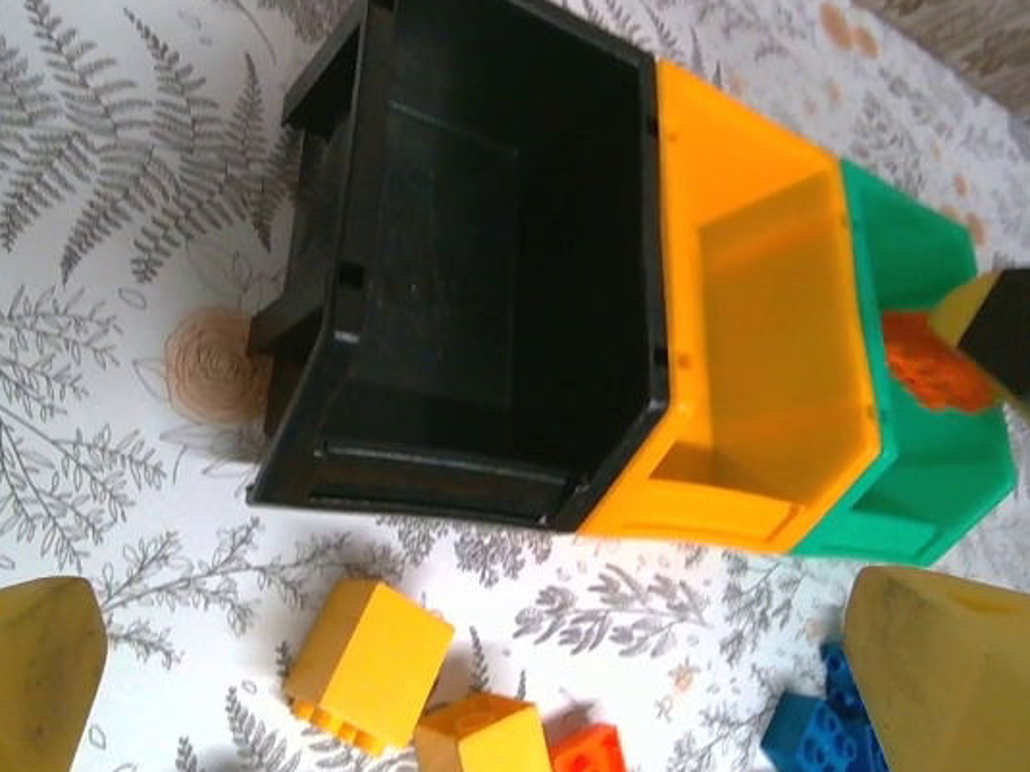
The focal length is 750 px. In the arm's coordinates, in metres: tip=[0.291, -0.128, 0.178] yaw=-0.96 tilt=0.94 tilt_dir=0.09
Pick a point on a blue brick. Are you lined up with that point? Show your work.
Blue brick: at (809, 746)
Going straight down, the gripper lands at: (170, 597)
Error right in the picture ~ 0.274 m
Error up in the picture ~ -0.069 m
Picture right, in the arm's axes = (cos(yaw), sin(yaw)) = (cos(-0.96), sin(-0.96)) = (0.574, -0.819)
Picture up, in the arm's axes = (-sin(yaw), cos(yaw)) = (0.819, 0.574)
Move = error right * picture right + error up * picture up = 0.274 * (0.574, -0.819) + (-0.069) * (0.819, 0.574) = (0.101, -0.264) m
Target = tip + move = (0.291, -0.128) + (0.101, -0.264) = (0.392, -0.392) m
Distance to move = sqrt(0.101**2 + (-0.264)**2) = 0.283 m
Lined up (within 0.02 m)? 0.283 >= 0.02, so no
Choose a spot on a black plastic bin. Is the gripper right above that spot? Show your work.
Black plastic bin: at (463, 332)
Going straight down, the gripper lands at: (170, 597)
Error right in the picture ~ 0.101 m
Error up in the picture ~ 0.099 m
Picture right, in the arm's axes = (cos(yaw), sin(yaw)) = (cos(-0.96), sin(-0.96)) = (0.574, -0.819)
Picture up, in the arm's axes = (-sin(yaw), cos(yaw)) = (0.819, 0.574)
Move = error right * picture right + error up * picture up = 0.101 * (0.574, -0.819) + 0.099 * (0.819, 0.574) = (0.139, -0.026) m
Target = tip + move = (0.291, -0.128) + (0.139, -0.026) = (0.430, -0.154) m
Distance to move = sqrt(0.139**2 + (-0.026)**2) = 0.141 m
Lined up (within 0.02 m)? 0.141 >= 0.02, so no
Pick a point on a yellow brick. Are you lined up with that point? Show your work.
Yellow brick: at (360, 682)
Going straight down, the gripper lands at: (170, 597)
Error right in the picture ~ 0.049 m
Error up in the picture ~ -0.024 m
Picture right, in the arm's axes = (cos(yaw), sin(yaw)) = (cos(-0.96), sin(-0.96)) = (0.574, -0.819)
Picture up, in the arm's axes = (-sin(yaw), cos(yaw)) = (0.819, 0.574)
Move = error right * picture right + error up * picture up = 0.049 * (0.574, -0.819) + (-0.024) * (0.819, 0.574) = (0.008, -0.054) m
Target = tip + move = (0.291, -0.128) + (0.008, -0.054) = (0.299, -0.182) m
Distance to move = sqrt(0.008**2 + (-0.054)**2) = 0.055 m
Lined up (within 0.02 m)? 0.055 >= 0.02, so no
